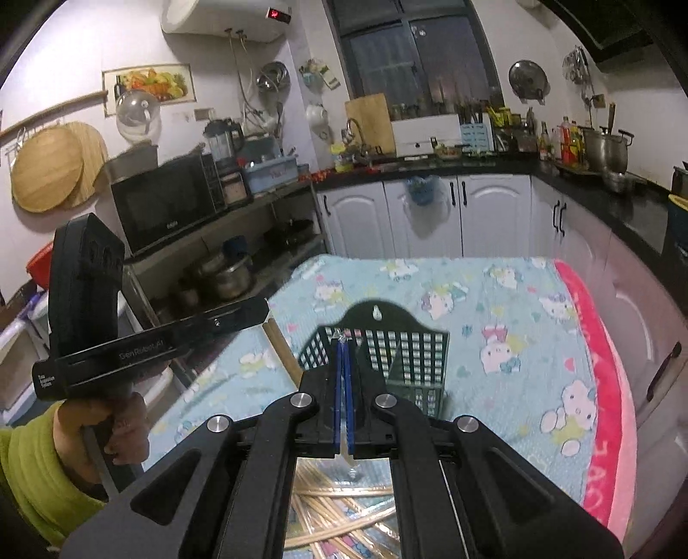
**What's the distance between the point at (507, 127) and the point at (421, 79)? In metres, please. A rough figure will do. Answer in JSON.**
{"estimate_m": 0.7}

**Camera distance of the point at (442, 74)? In metres, please. A rough figure will do. Answer in JSON.**
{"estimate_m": 1.4}

**what's the real distance the point at (442, 74) to the point at (375, 321)
In metres, please. A rough figure will do. Answer in JSON.**
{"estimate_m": 2.0}

**When you look at this picture and think about how far things are from the camera, which would you say is nearer, the point at (520, 314) or the point at (507, 127)? Answer in JSON.**
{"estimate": "point at (520, 314)"}

**How far apart are the point at (461, 111) and the point at (361, 385) in real space, point to point? In metres, please. A rough figure will do. Answer in JSON.**
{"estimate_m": 2.0}

**The point at (421, 79) or the point at (375, 321): which one is farther away from the camera? Answer in JSON.**
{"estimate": "point at (421, 79)"}

**Tell me how far into the scene the point at (361, 385) sits, measured from the camera. In metres, please. A rough figure will do. Answer in JSON.**
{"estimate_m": 0.1}

